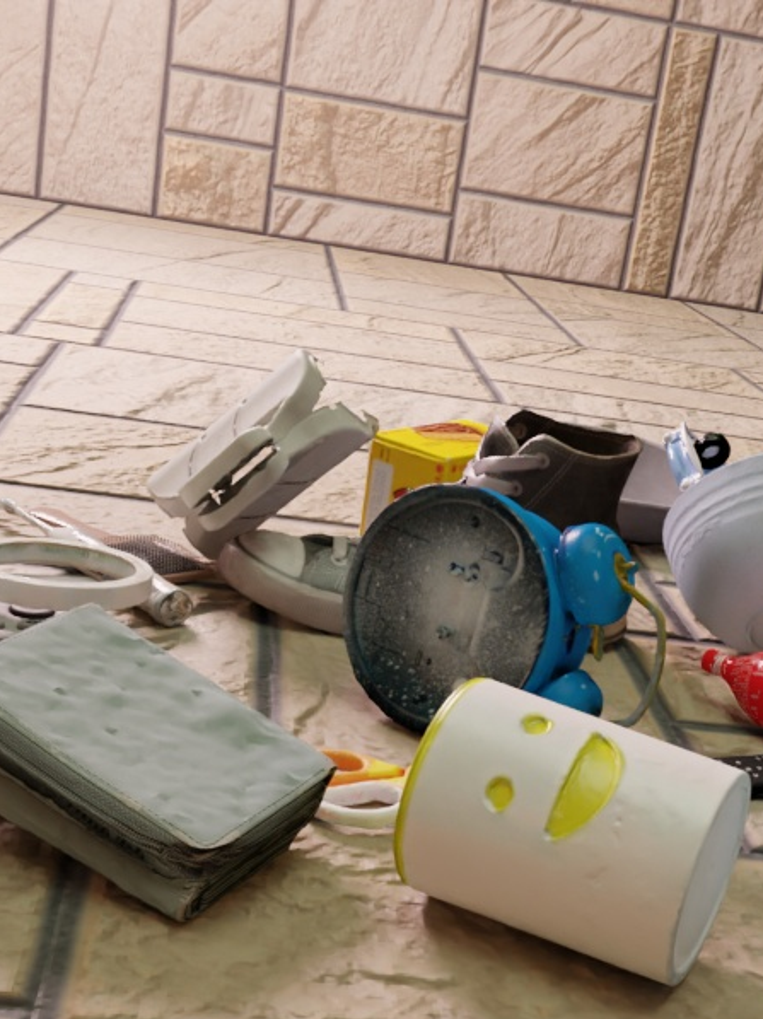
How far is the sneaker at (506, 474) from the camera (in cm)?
86.8
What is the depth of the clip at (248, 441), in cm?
88.2
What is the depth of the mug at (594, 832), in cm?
56.5
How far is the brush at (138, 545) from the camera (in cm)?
90.9
